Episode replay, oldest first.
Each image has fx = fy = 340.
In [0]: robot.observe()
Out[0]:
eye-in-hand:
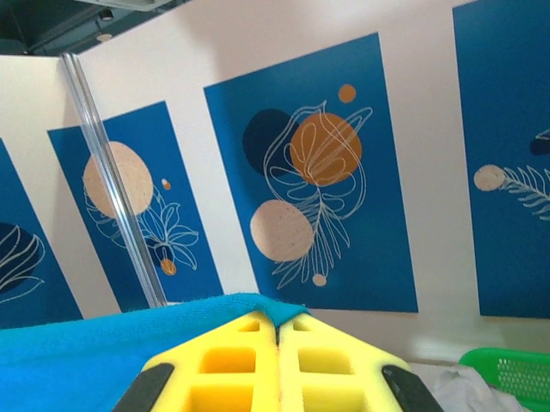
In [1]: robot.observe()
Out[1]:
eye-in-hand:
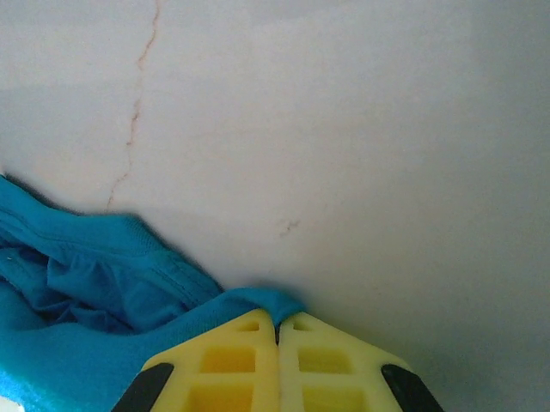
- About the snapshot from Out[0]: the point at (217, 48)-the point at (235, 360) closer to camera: point at (235, 360)
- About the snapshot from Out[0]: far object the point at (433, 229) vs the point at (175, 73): point at (175, 73)
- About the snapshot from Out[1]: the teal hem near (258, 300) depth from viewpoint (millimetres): 92
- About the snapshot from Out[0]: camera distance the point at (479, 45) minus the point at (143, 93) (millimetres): -318
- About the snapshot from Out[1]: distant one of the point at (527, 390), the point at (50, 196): point at (50, 196)
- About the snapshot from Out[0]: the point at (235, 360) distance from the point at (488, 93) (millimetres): 685
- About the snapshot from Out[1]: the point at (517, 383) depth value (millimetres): 64
